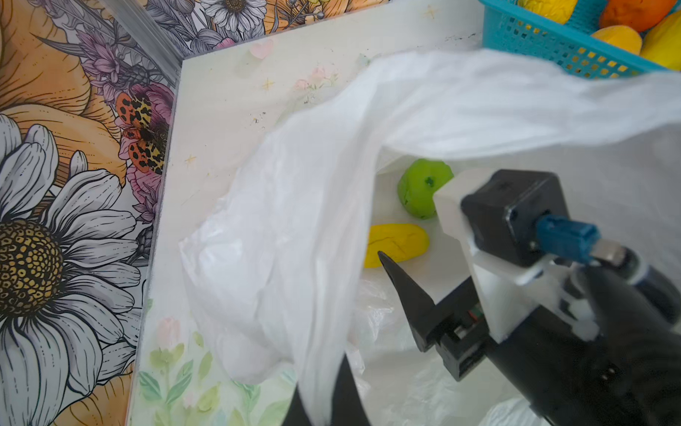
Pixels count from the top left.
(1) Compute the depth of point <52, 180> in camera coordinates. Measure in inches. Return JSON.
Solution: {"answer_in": 12.3}
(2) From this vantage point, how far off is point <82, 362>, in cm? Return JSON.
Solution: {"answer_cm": 32.9}
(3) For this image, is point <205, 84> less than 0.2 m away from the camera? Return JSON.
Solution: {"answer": false}
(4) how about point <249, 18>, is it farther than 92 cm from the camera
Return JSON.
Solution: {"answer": false}
